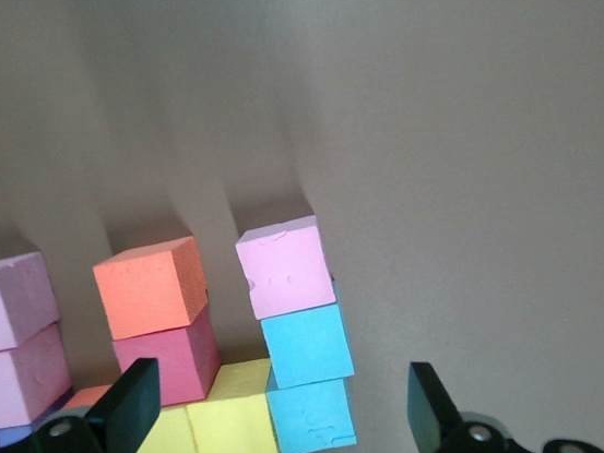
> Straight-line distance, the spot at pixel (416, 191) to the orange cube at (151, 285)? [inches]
8.9 in
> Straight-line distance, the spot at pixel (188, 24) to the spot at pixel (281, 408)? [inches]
12.4 in
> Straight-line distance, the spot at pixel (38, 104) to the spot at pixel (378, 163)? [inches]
11.3 in
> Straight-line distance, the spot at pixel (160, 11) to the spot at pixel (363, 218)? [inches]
9.3 in
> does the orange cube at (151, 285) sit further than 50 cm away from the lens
No
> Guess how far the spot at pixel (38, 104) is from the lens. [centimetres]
35.4 cm
